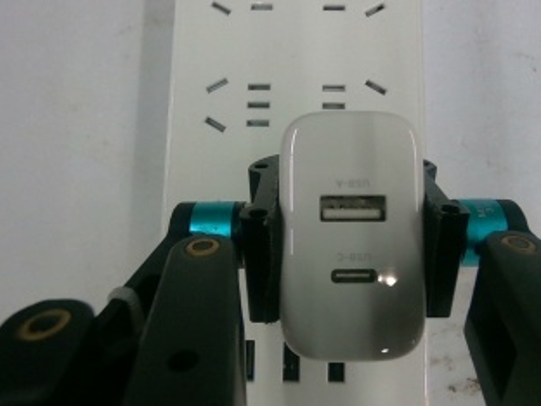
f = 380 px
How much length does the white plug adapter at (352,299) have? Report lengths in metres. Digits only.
0.058
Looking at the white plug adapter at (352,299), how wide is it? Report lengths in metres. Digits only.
0.032
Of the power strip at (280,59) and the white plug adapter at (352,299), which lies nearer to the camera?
white plug adapter
